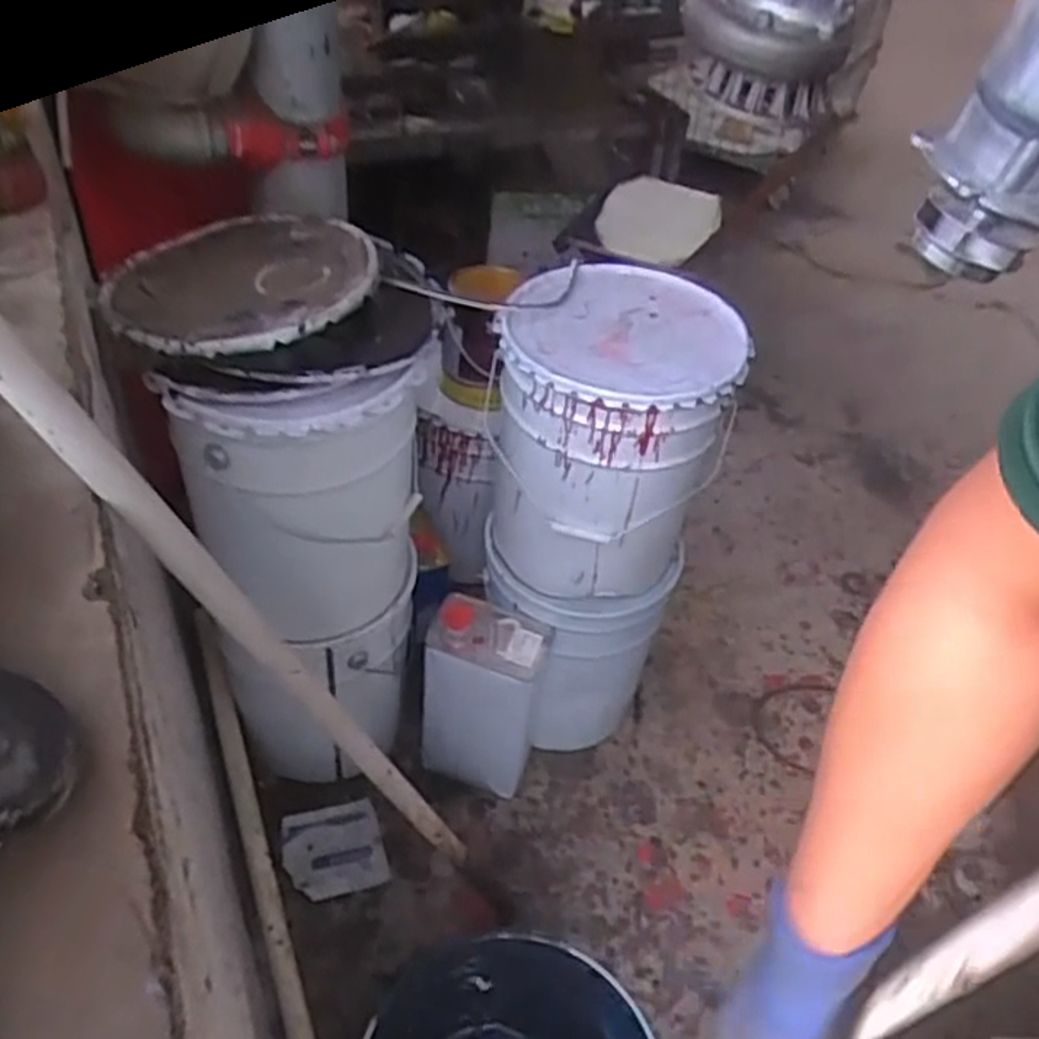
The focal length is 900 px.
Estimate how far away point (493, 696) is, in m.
1.293
